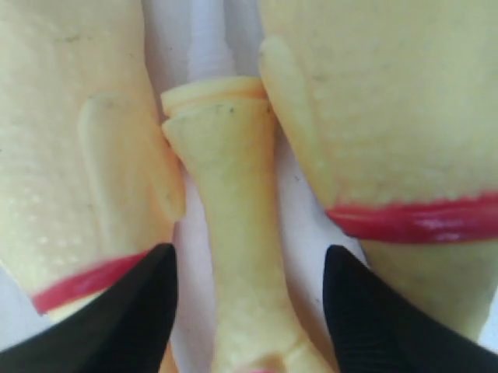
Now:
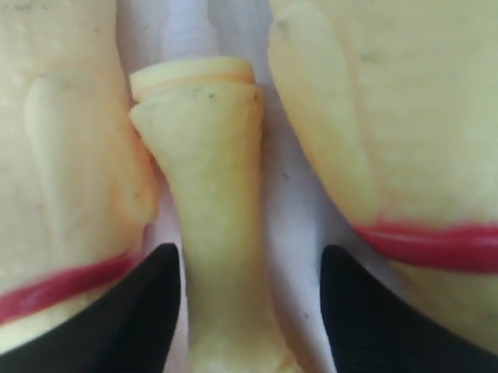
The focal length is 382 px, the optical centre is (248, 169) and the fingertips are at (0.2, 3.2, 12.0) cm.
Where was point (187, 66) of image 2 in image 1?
[210, 85]
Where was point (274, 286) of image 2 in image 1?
[289, 274]
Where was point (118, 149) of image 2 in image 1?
[153, 157]
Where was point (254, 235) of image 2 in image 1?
[270, 228]
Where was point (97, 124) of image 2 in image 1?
[136, 136]
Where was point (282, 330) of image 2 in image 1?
[296, 313]
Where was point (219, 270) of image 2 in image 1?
[241, 259]
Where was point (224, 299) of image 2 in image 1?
[245, 284]
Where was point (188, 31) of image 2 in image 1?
[209, 53]
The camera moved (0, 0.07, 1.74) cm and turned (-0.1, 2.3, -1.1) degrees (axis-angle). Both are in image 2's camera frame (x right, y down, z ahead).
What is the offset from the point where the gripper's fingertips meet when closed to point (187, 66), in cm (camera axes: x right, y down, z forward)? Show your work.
Match in image 1: (210, 85)
Lens distortion: small
With the camera's turn undone = (210, 85) rotated by (0.1, -2.3, 1.1) degrees = (196, 83)
Disparity in y = 83 − 66 = 17 px
Pixels from centre = 83 − 169 = -86 px
Depth = (focal length × move down − pixels from centre × move ahead) ÷ disparity = (382 × 0.07 − (-86) × 1.74) ÷ 17 = (26.74 − (-149.64)) ÷ 17 = 176.38 ÷ 17 = 10.4 cm
Right of the camera = (x − centre x) × depth ÷ focal length = (187 − 248) × 10.4 ÷ 382 = -1.7 cm
Down from the camera = (y − centre y) × depth ÷ focal length = (66 − 169) × 10.4 ÷ 382 = -2.8 cm
Offset = (right, down, depth) − fingertips = (-1.7, -2.8, 10.4) − (0.2, 3.2, 12.0) = (-1.9, -6.0, -1.6) cm
Between the fingers? no
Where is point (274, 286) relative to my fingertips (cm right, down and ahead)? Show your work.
Match in image 1: (289, 274)
Lens distortion: small
With the camera's turn undone = (289, 274) rotated by (0.1, -2.3, 1.1) degrees = (272, 274)
Disparity in y = 274 − 286 = -12 px
Pixels from centre = 274 − 169 = 105 px
Depth = (focal length × move down − pixels from centre × move ahead) ÷ disparity = (382 × 0.07 − 105 × 1.74) ÷ (-12) = (26.74 − 182.7) ÷ (-12) = -155.96 ÷ (-12) = 13.0 cm
Right of the camera = (x − centre x) × depth ÷ focal length = (274 − 248) × 13.0 ÷ 382 = 0.9 cm
Down from the camera = (y − centre y) × depth ÷ focal length = (286 − 169) × 13.0 ÷ 382 = 4.0 cm
Offset = (right, down, depth) − fingertips = (0.9, 4.0, 13.0) − (0.2, 3.2, 12.0) = (0.7, 0.8, 1.0) cm
Between the fingers? maybe
